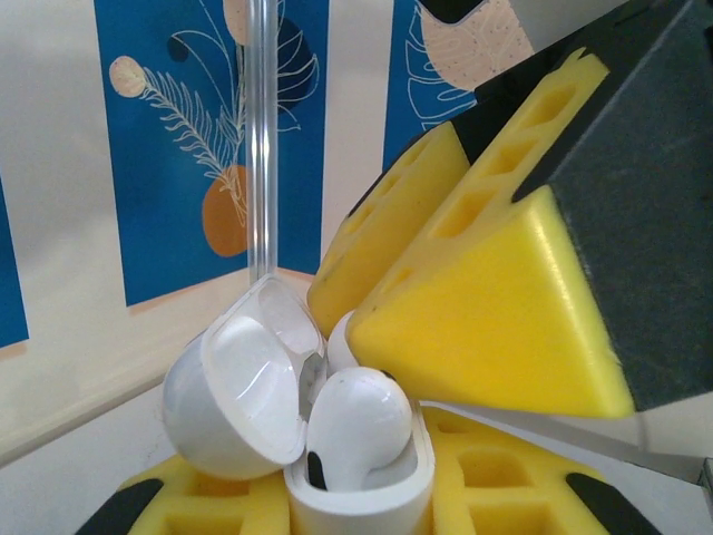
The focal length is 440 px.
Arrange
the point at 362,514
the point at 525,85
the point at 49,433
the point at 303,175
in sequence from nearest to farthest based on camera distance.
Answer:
the point at 362,514
the point at 525,85
the point at 49,433
the point at 303,175

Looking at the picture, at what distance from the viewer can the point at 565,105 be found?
0.069 meters

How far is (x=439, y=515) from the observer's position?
0.177 ft

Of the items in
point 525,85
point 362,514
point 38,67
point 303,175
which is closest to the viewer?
point 362,514

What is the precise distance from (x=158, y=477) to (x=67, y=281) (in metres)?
0.582

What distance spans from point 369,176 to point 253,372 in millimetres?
671

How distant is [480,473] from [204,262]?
2.377 feet

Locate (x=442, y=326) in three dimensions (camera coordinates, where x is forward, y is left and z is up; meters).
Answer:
(0.061, -0.012, -0.008)

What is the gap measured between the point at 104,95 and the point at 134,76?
0.053 metres

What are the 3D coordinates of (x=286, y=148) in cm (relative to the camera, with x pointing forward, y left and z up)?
(77.8, 12.5, 21.0)

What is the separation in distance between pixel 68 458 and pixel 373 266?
1.866 ft

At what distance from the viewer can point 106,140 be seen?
55.3 cm

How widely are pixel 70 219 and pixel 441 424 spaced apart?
59.1 centimetres

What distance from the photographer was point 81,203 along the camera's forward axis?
0.541 metres

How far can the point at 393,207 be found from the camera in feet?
0.366

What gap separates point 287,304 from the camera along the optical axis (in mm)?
93

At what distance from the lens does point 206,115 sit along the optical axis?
0.686 meters

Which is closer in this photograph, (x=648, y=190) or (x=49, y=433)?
(x=648, y=190)

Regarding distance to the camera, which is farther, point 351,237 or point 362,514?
point 351,237

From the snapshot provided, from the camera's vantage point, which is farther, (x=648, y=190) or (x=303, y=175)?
(x=303, y=175)

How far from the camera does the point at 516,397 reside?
0.201 feet

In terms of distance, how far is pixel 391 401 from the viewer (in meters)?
0.060

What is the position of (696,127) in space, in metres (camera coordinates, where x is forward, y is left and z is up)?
(0.057, -0.045, 0.018)
